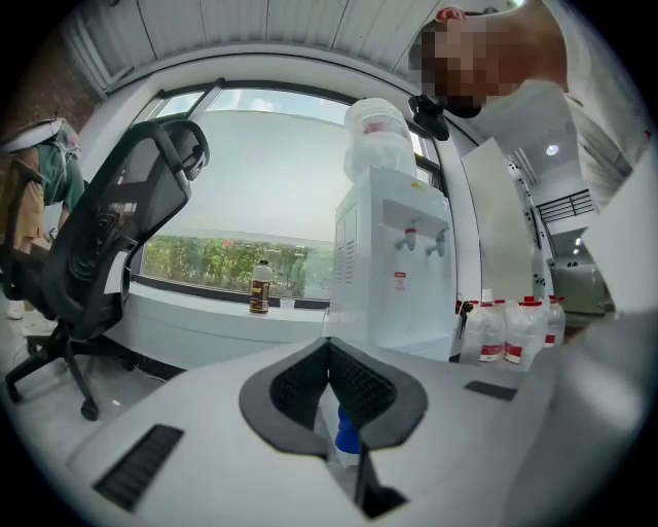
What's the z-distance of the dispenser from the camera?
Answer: approx. 35.1cm
